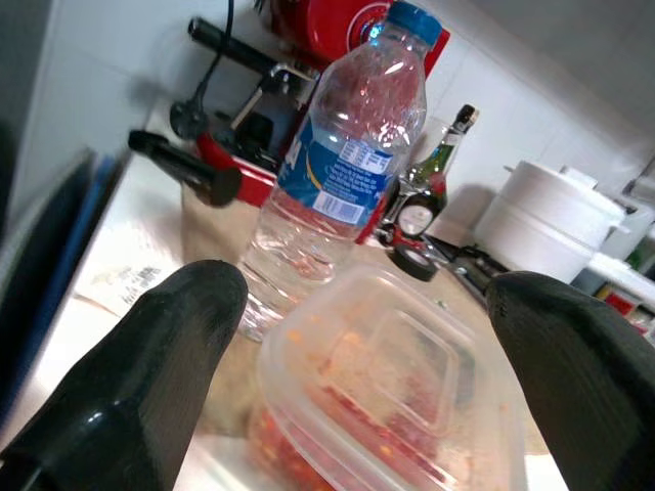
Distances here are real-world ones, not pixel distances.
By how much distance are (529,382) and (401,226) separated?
2.070ft

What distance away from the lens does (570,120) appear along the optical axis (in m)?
0.855

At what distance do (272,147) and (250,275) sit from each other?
377mm

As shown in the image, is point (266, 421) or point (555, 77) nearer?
point (266, 421)

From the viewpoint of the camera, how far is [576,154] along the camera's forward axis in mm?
894

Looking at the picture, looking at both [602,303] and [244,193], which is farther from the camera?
[244,193]

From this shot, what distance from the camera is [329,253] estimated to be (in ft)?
0.811

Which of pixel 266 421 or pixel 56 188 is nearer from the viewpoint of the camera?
pixel 266 421

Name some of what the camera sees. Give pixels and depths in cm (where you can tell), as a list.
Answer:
- bottle (348,152): 21.9 cm
- container (379,389)

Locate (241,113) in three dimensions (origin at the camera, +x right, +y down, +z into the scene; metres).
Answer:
(-0.118, -0.175, 0.549)

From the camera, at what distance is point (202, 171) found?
449 millimetres

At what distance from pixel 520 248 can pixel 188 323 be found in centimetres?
70.9

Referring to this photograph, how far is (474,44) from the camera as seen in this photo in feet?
2.402

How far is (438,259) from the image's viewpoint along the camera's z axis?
2.262ft

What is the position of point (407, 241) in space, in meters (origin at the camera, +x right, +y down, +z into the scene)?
(0.119, -0.007, 0.652)

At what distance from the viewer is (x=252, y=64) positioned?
520 mm

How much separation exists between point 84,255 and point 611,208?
72.6cm

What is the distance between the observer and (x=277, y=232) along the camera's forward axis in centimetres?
25.1
